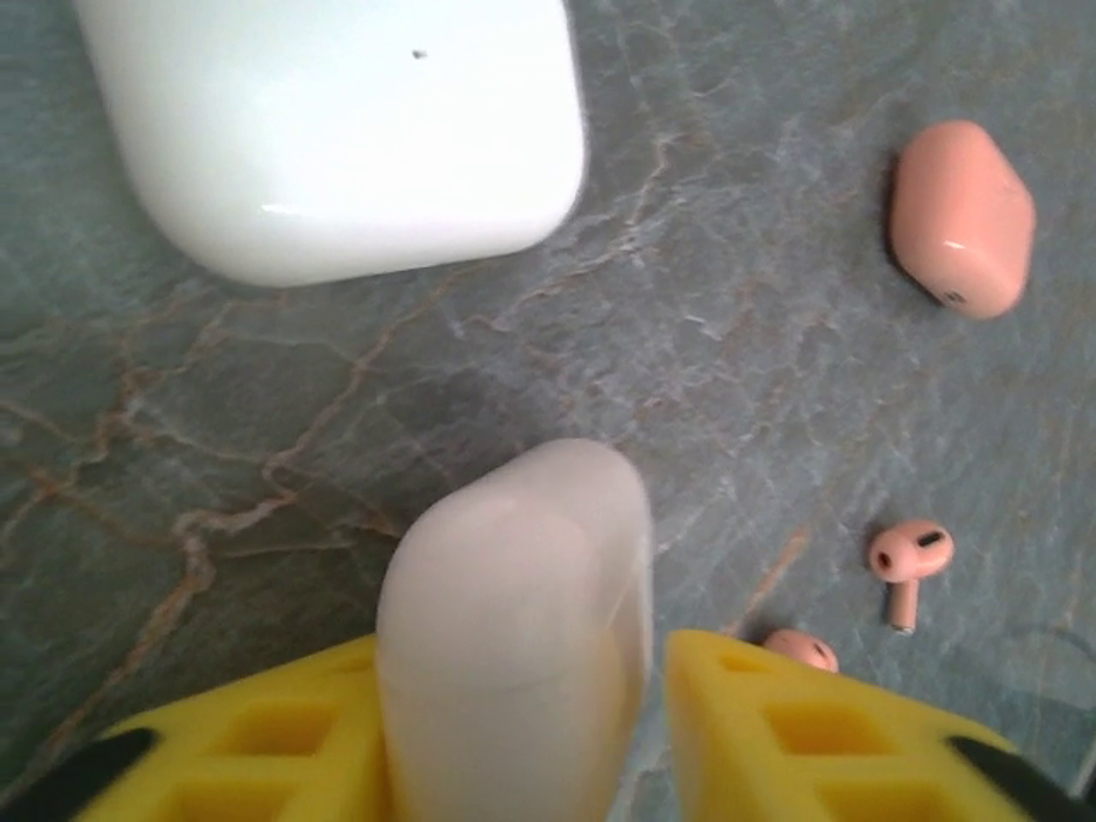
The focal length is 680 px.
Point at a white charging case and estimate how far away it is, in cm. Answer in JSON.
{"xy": [310, 141], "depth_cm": 7.0}
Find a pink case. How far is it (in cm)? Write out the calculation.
Location: (964, 206)
Opposite edges: (949, 303), (978, 125)
Span in the image = √((978 - 949)² + (303 - 125)²) = 180 px
Actual span ≈ 4.8 cm
Distance from the camera = focal length × actual span / span in the image = 680 × 4.8 / 180 = 18.1 cm
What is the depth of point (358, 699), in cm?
6.7
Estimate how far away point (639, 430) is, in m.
0.128
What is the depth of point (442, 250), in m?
0.087
